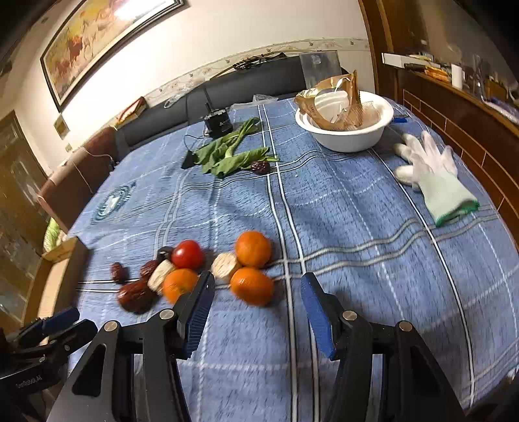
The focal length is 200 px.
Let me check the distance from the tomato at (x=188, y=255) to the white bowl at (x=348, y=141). About 23.1 cm, straight-line.
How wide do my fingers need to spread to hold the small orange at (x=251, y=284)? The small orange at (x=251, y=284): about 3.3 cm.
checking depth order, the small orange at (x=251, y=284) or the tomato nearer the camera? That's the small orange.
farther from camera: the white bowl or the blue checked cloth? That would be the white bowl.
